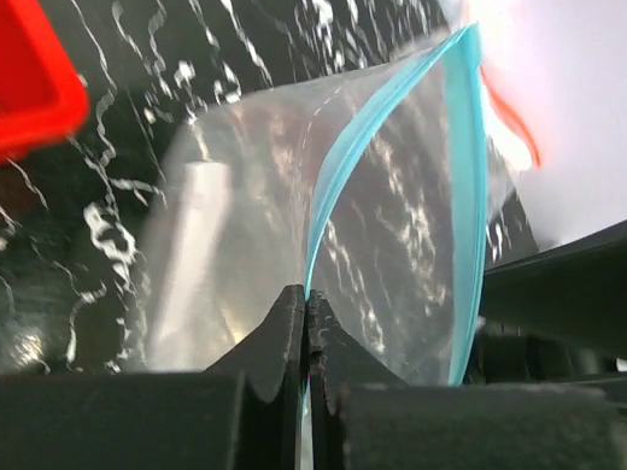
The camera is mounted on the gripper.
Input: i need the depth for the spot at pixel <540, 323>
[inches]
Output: It's roughly 6.7in from the lens.
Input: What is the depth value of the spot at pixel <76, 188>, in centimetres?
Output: I'd estimate 30.2cm.
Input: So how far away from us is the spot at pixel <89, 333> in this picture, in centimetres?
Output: 28.5cm or so.
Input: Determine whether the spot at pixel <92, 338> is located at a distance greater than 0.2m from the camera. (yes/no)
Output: yes
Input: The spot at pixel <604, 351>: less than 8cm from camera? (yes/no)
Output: no
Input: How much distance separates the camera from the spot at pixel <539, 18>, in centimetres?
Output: I'd estimate 66.1cm.
